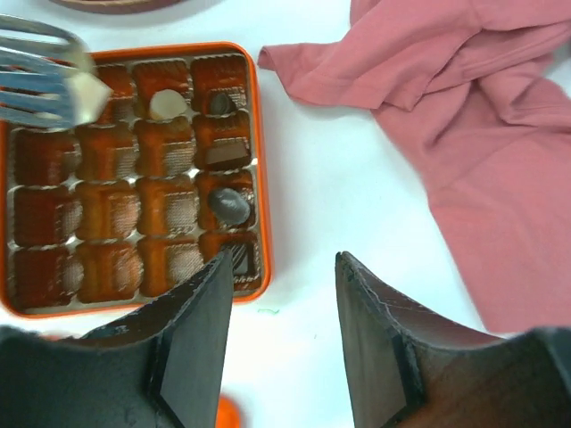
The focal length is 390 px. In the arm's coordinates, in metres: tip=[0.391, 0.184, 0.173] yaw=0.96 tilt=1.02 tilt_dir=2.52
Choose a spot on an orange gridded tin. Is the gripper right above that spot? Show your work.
Orange gridded tin: pixel (111, 229)
Spot straight below the gripper: (280, 263)
Offset right in the picture ~ -0.124 m
Offset up in the picture ~ 0.024 m
Picture right, in the arm's axes = (cos(yaw), sin(yaw)) = (cos(0.96), sin(0.96)) = (0.574, 0.819)
Picture up, in the arm's axes = (-sin(yaw), cos(yaw)) = (-0.819, 0.574)
Move = offset right * picture right + offset up * picture up = -0.124 * (0.574, 0.819) + 0.024 * (-0.819, 0.574) = (-0.091, -0.088) m
Target = tip + move = (0.391, 0.184) + (-0.091, -0.088) = (0.300, 0.096) m
Length of the move = sqrt((-0.091)**2 + (-0.088)**2) = 0.127 m
Lined up (within 0.02 m)? 0.127 >= 0.02, so no
